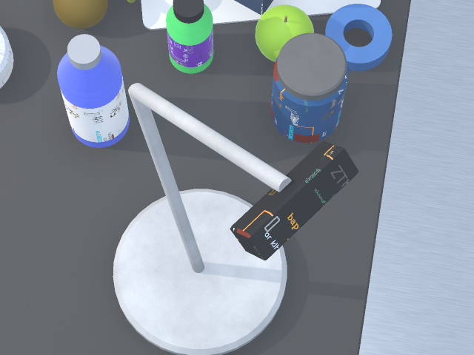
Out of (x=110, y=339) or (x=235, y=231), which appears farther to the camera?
(x=110, y=339)

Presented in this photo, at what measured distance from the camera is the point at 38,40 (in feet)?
4.556

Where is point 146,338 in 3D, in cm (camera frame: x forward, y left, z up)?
(126.3, 8.7, -15.4)

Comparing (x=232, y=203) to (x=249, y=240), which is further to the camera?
(x=232, y=203)

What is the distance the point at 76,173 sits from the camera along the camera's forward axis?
1.336 meters

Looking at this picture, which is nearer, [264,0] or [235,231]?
[235,231]

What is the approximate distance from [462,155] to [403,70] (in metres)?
0.170

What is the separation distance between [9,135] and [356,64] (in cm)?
36.3

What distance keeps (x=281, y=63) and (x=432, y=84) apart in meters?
0.902

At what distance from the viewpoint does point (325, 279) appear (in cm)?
129.7

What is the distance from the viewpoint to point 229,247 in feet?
4.231

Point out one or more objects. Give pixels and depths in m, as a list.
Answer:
- bottle (93, 92): 1.233 m
- jar (309, 87): 1.242 m

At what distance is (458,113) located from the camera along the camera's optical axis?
209.2cm

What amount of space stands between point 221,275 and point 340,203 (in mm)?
145

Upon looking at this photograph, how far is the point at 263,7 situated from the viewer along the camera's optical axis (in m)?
1.381

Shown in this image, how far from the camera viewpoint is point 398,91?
2105mm

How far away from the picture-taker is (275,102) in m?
1.303

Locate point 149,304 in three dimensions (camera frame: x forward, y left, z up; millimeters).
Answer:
(1269, 84, -122)
